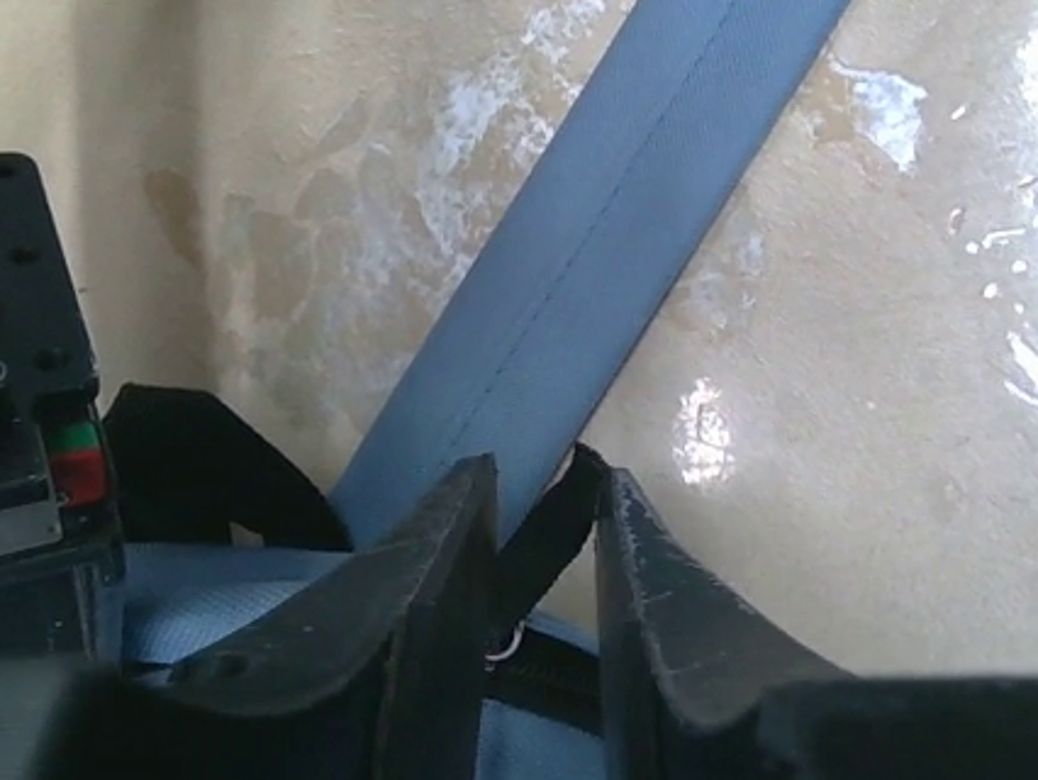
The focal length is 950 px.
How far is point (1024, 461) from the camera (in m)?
0.194
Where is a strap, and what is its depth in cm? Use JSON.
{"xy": [705, 110], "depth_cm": 22.0}
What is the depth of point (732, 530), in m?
0.208
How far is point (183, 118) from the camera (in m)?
0.265
